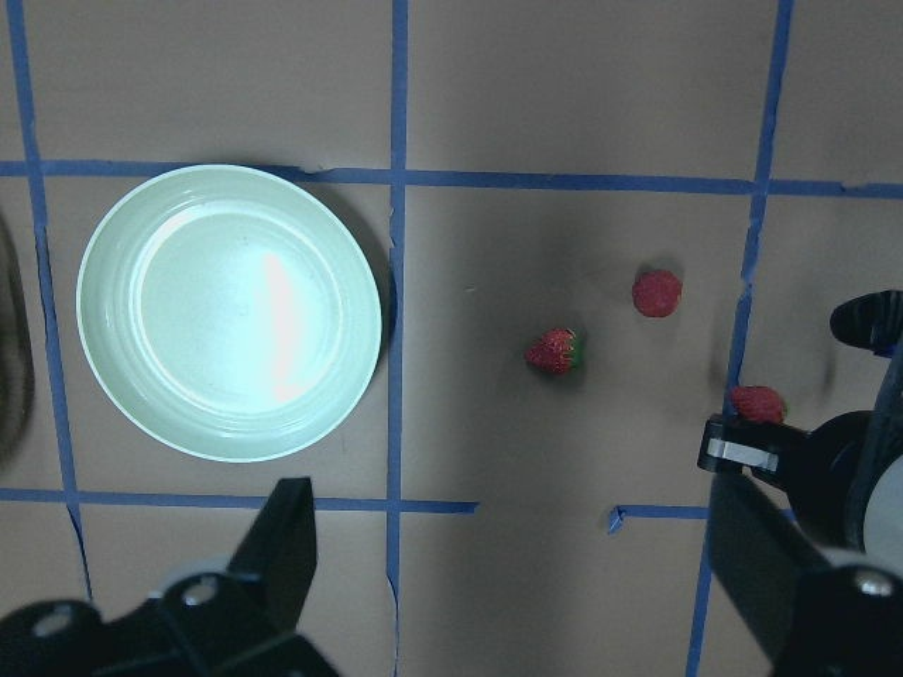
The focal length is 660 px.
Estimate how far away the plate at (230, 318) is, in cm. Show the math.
True size ≈ 19.5 cm
Opposite edges: (76, 313), (380, 313)
Size in pixels = 380 − 76 = 304 px
Distance from the camera = focal length × true size ÷ size in pixels = 660 × 19.5 ÷ 304 = 42.3 cm
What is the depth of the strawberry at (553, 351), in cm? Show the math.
True size ≈ 3.6 cm
Opposite edges: (526, 351), (580, 351)
Size in pixels = 580 − 526 = 54 px
Distance from the camera = focal length × true size ÷ size in pixels = 660 × 3.6 ÷ 54 = 44.0 cm
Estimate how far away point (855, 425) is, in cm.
29.1
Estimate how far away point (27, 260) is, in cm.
43.8
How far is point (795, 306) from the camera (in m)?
0.449
